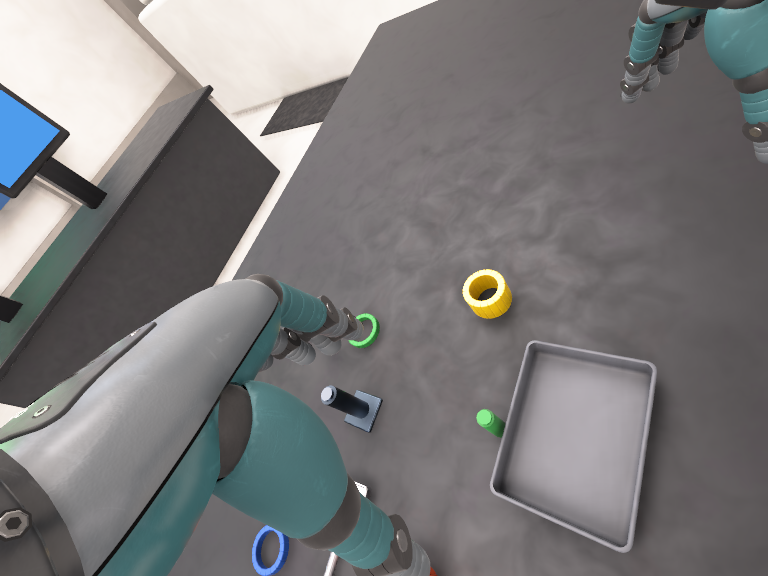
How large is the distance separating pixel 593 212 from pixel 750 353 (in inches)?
9.70

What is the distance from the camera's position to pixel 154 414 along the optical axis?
0.241 ft

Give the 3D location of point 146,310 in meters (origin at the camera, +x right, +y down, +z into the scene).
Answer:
(-1.489, 0.141, 2.356)

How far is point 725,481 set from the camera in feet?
1.12

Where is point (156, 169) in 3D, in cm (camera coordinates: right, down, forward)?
(-140.3, -73.1, 231.6)

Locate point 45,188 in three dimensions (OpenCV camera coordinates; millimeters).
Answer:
(-3671, -1079, 4074)

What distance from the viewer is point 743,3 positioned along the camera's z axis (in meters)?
0.19

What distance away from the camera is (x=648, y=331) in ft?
1.42

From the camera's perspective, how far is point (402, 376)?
1.855 feet

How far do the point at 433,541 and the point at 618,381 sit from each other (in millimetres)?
280

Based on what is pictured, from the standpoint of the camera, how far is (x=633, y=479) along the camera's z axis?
0.37 meters

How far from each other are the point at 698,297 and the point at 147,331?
527 mm

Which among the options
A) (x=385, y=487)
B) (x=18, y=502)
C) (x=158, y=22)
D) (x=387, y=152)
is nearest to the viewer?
(x=18, y=502)

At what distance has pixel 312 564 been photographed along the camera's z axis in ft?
1.63

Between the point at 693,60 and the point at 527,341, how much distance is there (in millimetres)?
514

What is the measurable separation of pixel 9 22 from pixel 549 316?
5823mm

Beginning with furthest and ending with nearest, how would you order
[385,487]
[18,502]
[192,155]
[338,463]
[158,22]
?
[158,22]
[192,155]
[385,487]
[338,463]
[18,502]

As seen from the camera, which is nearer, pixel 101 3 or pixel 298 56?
pixel 298 56

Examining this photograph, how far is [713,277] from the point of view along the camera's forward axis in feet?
1.39

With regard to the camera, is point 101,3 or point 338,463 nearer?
point 338,463

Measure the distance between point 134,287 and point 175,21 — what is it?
2.66 m

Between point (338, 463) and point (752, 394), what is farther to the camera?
point (752, 394)

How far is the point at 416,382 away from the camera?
1.801ft
